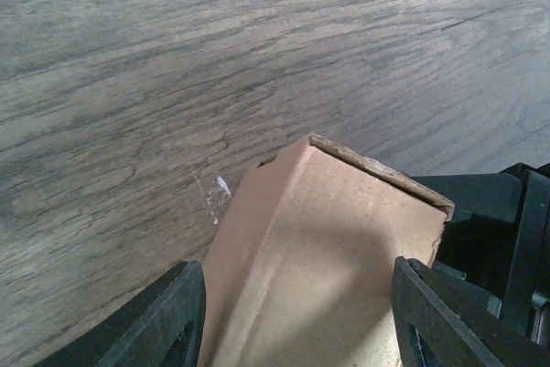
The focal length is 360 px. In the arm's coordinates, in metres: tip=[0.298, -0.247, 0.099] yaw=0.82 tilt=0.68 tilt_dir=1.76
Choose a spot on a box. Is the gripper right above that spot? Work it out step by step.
Box: pixel (316, 227)
Going straight down, the gripper lands at: (297, 280)
Gap right in the image ≈ 0.005 m
Gap up in the image ≈ 0.013 m
Image right, in the arm's axes = (cos(yaw), sin(yaw)) = (cos(0.82), sin(0.82)) = (0.682, 0.731)
Image up, in the arm's axes = (-sin(yaw), cos(yaw)) = (-0.731, 0.682)
Move = gap right × image right + gap up × image up = 0.005 × (0.682, 0.731) + 0.013 × (-0.731, 0.682) = (-0.006, 0.013) m
New position = tip + move = (0.298, -0.247) + (-0.006, 0.013) = (0.292, -0.234) m
Length of the move = √((-0.006)² + 0.013²) = 0.014 m
Lined up (within 0.02 m)? 0.014 < 0.02, so yes
